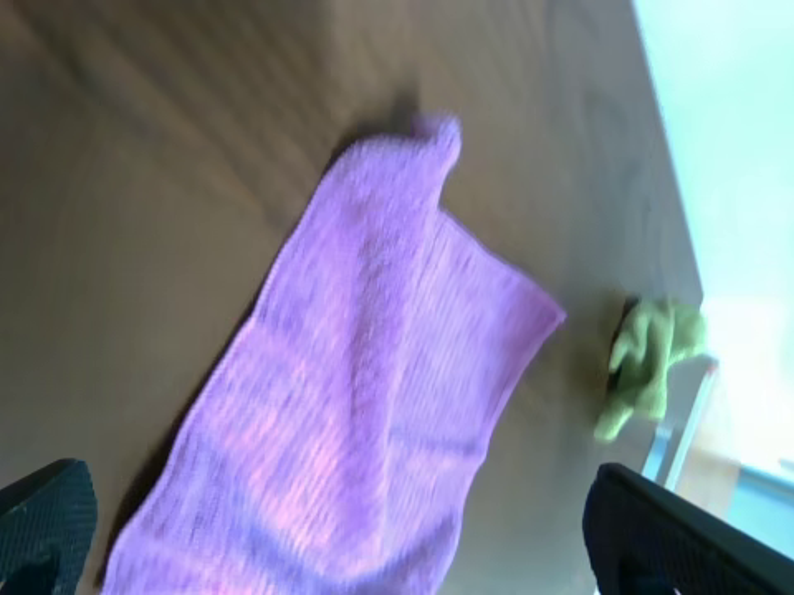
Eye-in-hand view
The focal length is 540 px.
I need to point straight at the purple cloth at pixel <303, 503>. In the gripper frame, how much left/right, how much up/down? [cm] left: 1.7 centimetres and down: 16.0 centimetres
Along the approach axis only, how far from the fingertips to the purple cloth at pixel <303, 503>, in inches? approx. 5.7 inches
